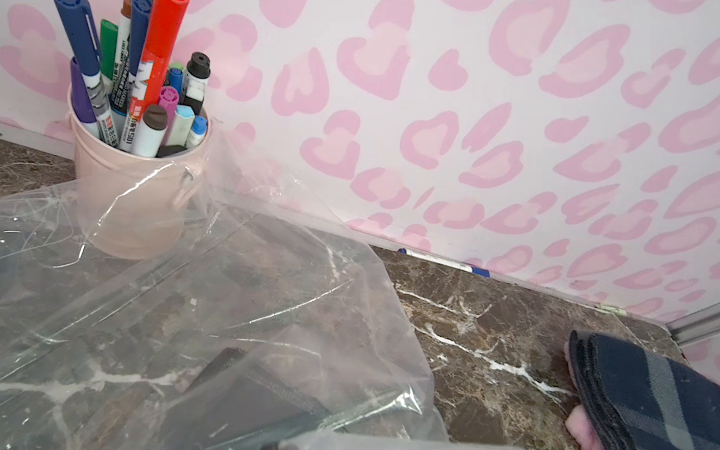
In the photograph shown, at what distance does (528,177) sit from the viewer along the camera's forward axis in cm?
47.8

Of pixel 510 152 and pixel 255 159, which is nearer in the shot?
pixel 255 159

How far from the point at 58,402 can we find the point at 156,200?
5.62 inches

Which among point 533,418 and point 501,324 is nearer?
point 533,418

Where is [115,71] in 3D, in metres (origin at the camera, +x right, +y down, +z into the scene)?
(-0.169, -0.100, 0.237)

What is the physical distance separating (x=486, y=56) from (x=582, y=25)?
73 millimetres

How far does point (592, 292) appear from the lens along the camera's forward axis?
2.239 feet

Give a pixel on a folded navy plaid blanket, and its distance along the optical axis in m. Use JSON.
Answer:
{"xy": [697, 443], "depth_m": 0.462}

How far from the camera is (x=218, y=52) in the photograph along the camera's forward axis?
0.313 meters

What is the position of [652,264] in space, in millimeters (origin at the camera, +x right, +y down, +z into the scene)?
(407, 58, 638)

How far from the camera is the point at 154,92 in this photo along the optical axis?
0.679 ft

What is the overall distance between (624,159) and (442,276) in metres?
0.219

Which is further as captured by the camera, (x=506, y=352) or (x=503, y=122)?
(x=506, y=352)

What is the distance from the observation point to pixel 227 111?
1.152 ft

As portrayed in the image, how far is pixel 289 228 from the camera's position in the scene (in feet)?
1.346

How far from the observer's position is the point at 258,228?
386 millimetres

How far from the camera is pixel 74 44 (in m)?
0.172

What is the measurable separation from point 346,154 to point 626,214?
372 mm
